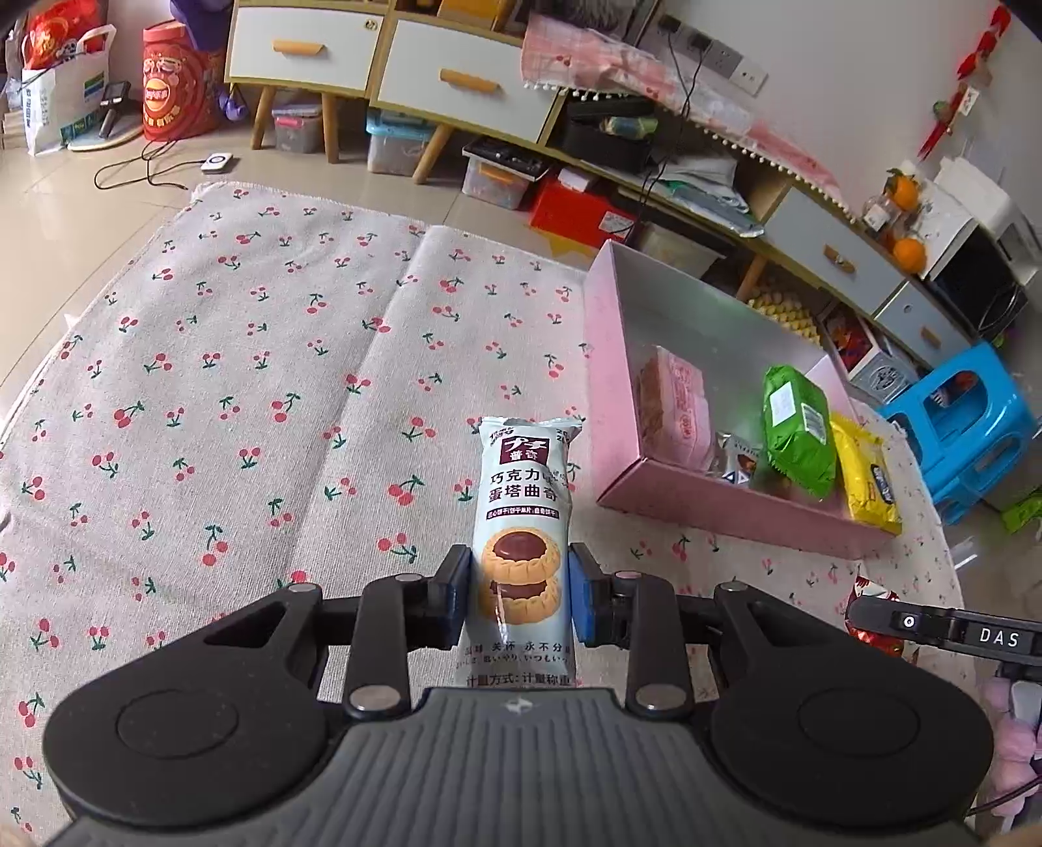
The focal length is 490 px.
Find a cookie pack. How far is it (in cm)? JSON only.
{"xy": [524, 547], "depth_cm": 13.6}
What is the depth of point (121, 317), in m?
0.207
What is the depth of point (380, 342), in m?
0.261
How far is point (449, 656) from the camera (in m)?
0.181
